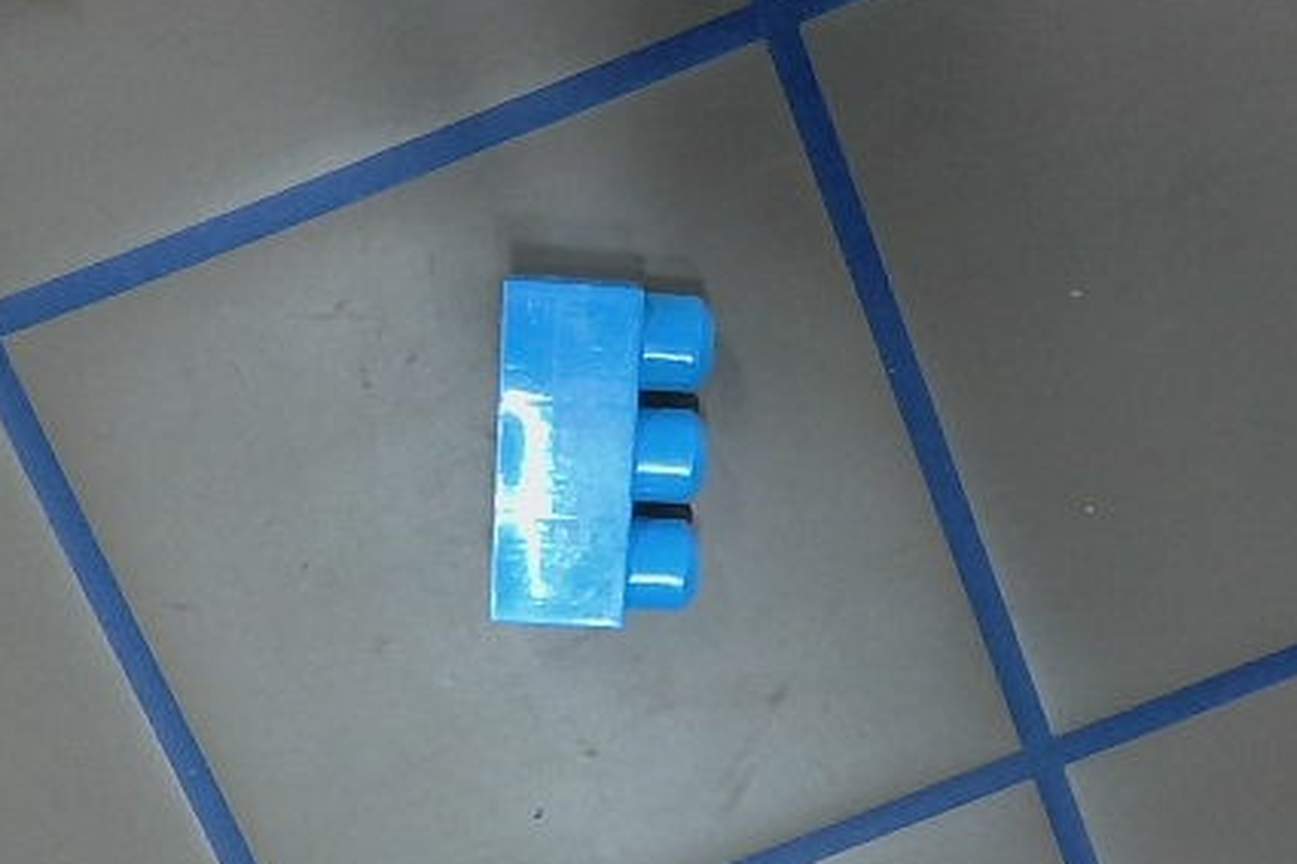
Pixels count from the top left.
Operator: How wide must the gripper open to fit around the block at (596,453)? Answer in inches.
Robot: around 2.2 in
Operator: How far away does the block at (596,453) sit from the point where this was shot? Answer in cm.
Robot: around 38.2 cm
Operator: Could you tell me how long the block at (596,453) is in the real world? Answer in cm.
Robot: around 9.3 cm
